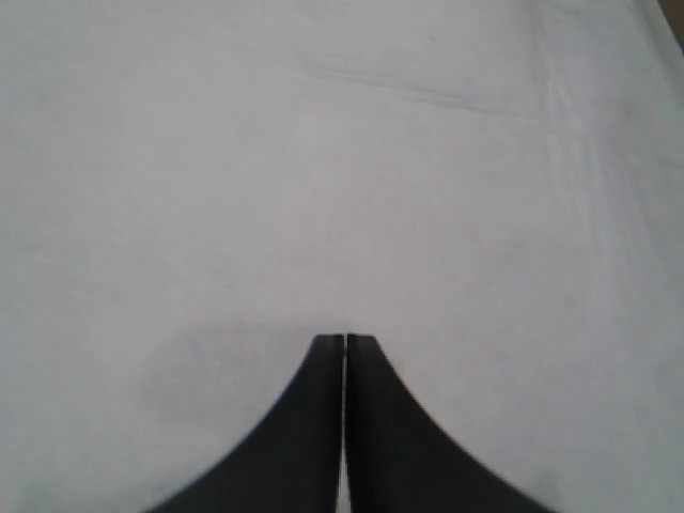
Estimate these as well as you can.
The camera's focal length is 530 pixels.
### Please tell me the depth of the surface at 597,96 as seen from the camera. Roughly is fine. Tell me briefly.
The surface at 597,96 sits about 33 centimeters away.

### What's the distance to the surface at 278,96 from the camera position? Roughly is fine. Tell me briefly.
Estimated at 27 centimeters.

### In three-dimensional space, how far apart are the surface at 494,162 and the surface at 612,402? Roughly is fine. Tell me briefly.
Close to 13 centimeters.

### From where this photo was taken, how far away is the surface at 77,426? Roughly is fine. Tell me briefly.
17 centimeters from the camera.

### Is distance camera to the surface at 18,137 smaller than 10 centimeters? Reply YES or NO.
NO

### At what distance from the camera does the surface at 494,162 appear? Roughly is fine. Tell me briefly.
28 centimeters, roughly.

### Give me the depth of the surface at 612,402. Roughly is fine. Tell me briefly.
I'd estimate 21 centimeters.

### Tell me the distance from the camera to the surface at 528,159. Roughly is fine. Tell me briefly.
Its depth is about 28 centimeters.

